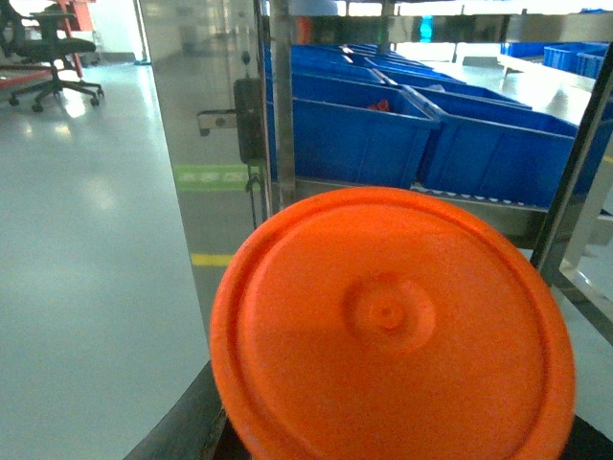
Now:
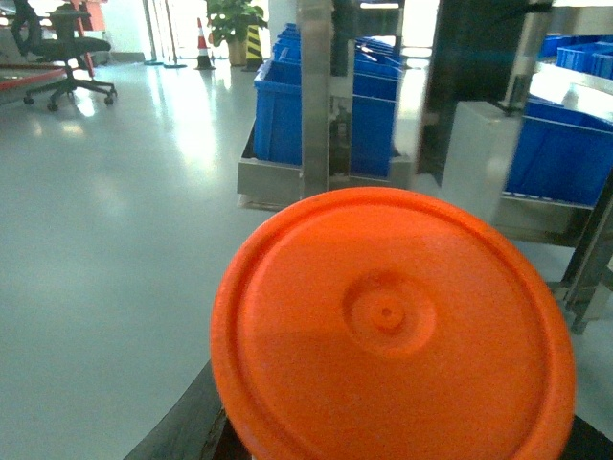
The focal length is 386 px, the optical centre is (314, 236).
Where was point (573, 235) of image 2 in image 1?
[531, 237]
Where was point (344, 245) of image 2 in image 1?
moved
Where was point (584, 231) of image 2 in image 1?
[541, 233]
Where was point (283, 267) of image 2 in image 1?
moved
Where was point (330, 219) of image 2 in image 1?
moved
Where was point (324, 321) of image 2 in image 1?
moved
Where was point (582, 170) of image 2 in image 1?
[539, 173]
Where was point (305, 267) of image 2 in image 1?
moved
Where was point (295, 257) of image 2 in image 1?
moved
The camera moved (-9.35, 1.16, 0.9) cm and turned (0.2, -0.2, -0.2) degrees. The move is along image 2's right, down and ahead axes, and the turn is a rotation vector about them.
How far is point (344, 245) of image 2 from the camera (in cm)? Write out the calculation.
In image 1: it moved, so can't triangulate
Depth ~ 6.5 cm
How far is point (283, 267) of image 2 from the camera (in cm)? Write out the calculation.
In image 1: it moved, so can't triangulate
Depth ~ 6.5 cm
